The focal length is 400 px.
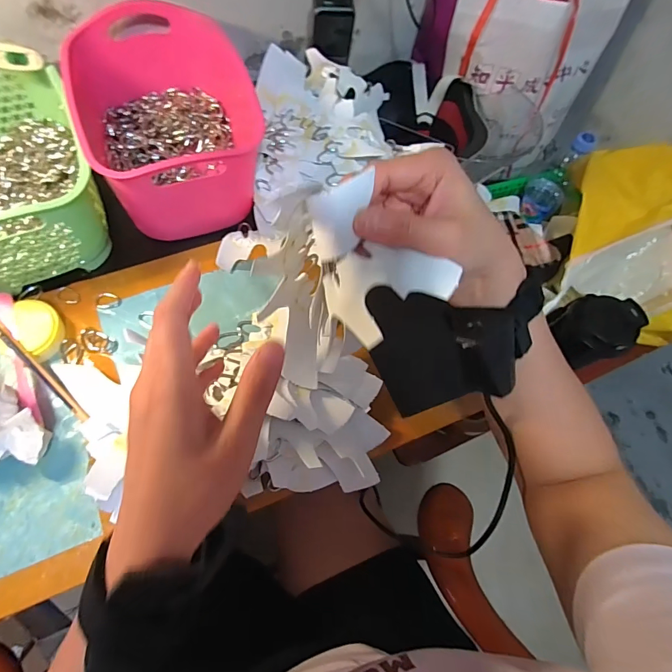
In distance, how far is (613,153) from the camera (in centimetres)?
75.4

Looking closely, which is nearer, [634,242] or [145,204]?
[145,204]

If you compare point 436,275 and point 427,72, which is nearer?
point 436,275

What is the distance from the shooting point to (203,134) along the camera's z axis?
56.8cm

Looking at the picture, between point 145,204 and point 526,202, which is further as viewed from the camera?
point 526,202

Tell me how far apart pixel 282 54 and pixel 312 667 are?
787mm

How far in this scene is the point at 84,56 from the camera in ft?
1.555

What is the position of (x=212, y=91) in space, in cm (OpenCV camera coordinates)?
(-18.2, -34.5, 57.8)

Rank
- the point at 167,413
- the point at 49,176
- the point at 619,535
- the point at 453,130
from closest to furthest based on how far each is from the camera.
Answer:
the point at 167,413, the point at 619,535, the point at 49,176, the point at 453,130

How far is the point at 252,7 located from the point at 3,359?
1.859 feet

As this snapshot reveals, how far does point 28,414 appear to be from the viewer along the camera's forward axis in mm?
348

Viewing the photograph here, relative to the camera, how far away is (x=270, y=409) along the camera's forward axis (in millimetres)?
341

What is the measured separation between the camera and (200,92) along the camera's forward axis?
57.6 centimetres

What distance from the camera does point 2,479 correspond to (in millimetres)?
361

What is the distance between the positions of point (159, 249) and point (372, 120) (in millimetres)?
369

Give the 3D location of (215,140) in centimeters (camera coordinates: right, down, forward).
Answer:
(-17.8, -27.5, 57.4)

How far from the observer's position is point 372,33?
0.701 meters

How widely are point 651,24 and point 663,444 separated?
0.801 meters

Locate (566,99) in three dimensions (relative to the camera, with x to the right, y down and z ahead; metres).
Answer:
(0.401, -0.417, 0.795)

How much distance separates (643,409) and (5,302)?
3.973 feet

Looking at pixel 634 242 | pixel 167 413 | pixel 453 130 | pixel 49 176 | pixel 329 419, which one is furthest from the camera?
pixel 453 130

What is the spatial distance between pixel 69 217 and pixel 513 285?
424 millimetres

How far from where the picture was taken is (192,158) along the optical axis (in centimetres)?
43.0
